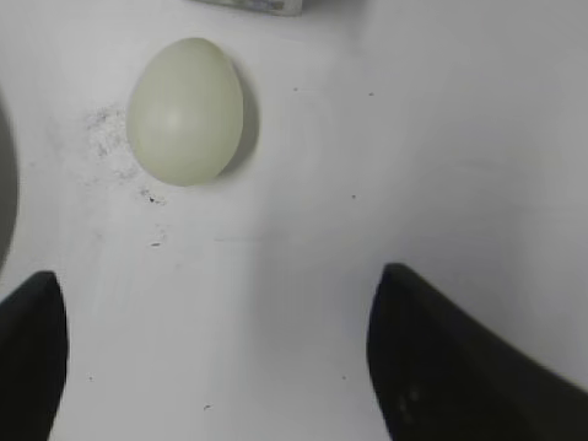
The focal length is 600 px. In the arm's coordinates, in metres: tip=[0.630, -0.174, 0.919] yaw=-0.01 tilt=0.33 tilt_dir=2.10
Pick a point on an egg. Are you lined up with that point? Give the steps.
Egg: pixel (184, 108)
Spot straight below the gripper: (269, 208)
Error right in the picture ≈ -0.029 m
Error up in the picture ≈ 0.042 m
Picture right, in the arm's axes = (cos(yaw), sin(yaw)) = (cos(-0.01), sin(-0.01)) = (1.000, -0.010)
Picture up, in the arm's axes = (-sin(yaw), cos(yaw)) = (0.010, 1.000)
Move = error right × picture right + error up × picture up = -0.029 × (1.000, -0.010) + 0.042 × (0.010, 1.000) = (-0.029, 0.042) m
Goal = tip + move = (0.630, -0.174) + (-0.029, 0.042) = (0.601, -0.132) m
Distance to move = √((-0.029)² + 0.042²) = 0.051 m
Lined up (within 0.02 m)? 0.051 ≥ 0.02, so no
